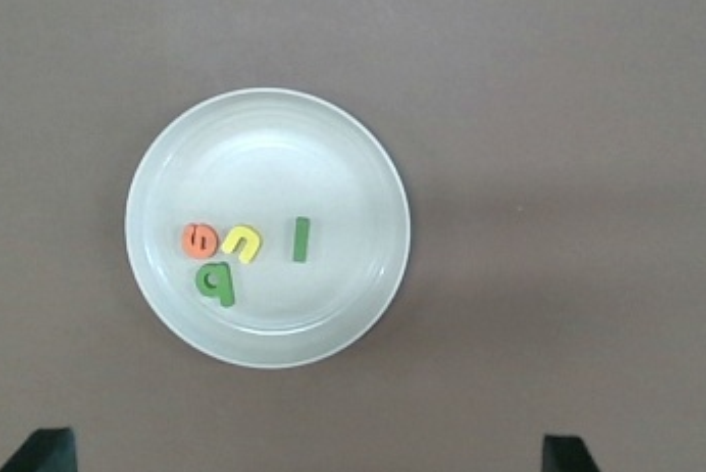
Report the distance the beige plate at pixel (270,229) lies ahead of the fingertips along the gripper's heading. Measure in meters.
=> Around 0.401 meters to go.
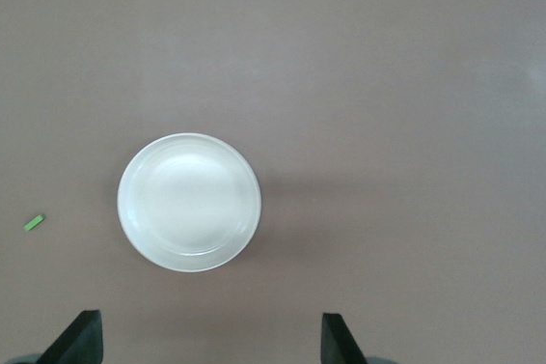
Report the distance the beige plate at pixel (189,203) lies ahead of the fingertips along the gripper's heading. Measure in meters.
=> Around 0.377 meters to go.
